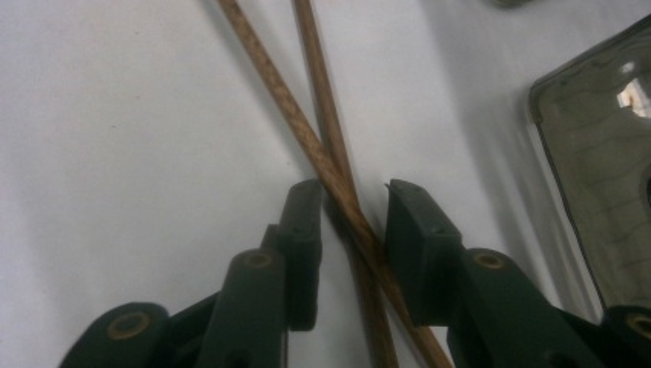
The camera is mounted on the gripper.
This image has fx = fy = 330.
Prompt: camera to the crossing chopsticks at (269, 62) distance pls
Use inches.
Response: 4.4 in

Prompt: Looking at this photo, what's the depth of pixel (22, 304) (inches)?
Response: 4.1 in

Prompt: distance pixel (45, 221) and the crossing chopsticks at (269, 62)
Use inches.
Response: 3.5 in

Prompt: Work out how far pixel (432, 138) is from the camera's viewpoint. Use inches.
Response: 4.6 in

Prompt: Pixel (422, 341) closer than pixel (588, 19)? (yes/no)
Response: yes

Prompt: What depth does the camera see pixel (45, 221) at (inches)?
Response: 4.2 in

